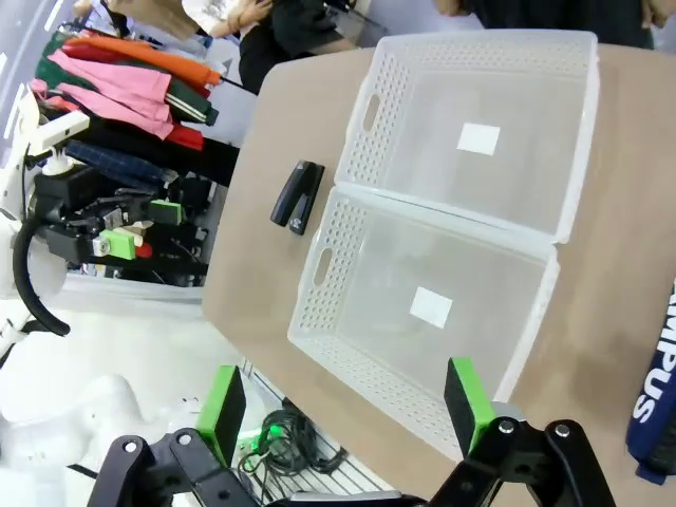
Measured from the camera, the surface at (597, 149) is 31.8 cm away.
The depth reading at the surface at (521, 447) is 8.3 cm.
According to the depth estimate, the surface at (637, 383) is 26.4 cm from the camera.
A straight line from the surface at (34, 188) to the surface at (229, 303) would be 46.5 cm long.
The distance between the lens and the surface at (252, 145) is 75.6 cm.
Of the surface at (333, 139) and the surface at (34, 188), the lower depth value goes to the surface at (34, 188).
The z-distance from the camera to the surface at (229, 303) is 74.3 cm.
